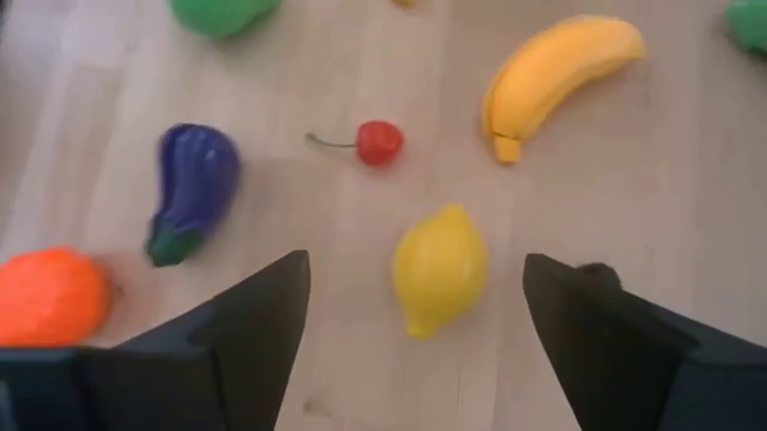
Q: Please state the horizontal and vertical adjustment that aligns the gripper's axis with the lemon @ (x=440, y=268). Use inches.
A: Right: 0.6 inches, then down: 1.0 inches
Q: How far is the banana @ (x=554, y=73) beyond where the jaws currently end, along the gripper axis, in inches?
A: ~4.2 inches
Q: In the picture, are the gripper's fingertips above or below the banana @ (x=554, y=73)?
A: Below
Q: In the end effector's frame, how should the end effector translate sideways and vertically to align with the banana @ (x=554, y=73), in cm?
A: Right: 7.4 centimeters, then up: 5.4 centimeters
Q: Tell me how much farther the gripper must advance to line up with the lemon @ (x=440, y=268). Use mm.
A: ~52 millimeters
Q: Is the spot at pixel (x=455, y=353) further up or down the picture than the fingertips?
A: Down
